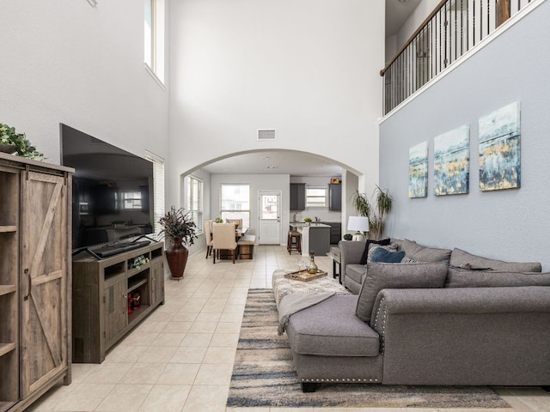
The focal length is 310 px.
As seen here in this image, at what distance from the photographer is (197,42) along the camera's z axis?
573cm

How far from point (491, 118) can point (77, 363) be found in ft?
13.6

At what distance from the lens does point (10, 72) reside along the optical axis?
2.17 meters

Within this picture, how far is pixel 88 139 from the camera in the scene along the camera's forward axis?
9.23 feet

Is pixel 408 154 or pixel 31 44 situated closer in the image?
pixel 31 44

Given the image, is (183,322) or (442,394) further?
(183,322)

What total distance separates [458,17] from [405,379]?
5.45 metres

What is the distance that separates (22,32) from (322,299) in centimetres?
313

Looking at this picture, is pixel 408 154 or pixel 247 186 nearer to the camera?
pixel 408 154

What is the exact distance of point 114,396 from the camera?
208 centimetres

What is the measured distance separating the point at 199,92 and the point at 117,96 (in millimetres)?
2189

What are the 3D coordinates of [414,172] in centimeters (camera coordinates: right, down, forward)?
(193, -46, 426)

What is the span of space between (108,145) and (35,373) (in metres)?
2.07

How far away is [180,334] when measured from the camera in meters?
3.12

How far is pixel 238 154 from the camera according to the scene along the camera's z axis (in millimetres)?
5938

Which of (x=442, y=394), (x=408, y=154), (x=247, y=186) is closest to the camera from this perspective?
(x=442, y=394)

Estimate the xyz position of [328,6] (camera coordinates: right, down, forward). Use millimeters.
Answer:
(1003, -3731, 5766)

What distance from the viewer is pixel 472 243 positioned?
3088mm

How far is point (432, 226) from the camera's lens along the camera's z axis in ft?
12.6

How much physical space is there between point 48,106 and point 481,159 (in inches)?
152

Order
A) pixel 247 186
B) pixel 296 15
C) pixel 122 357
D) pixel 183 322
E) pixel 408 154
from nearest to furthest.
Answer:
pixel 122 357, pixel 183 322, pixel 408 154, pixel 296 15, pixel 247 186

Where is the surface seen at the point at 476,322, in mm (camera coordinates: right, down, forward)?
(1299, 751, 1990)

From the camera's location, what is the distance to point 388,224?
17.3ft
